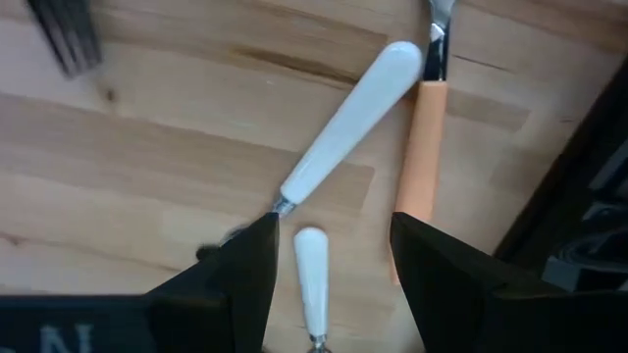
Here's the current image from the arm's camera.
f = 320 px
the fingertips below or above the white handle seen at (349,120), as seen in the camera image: below
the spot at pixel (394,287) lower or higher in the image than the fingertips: lower
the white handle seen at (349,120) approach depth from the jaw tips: 3.8 centimeters
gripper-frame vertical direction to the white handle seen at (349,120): up
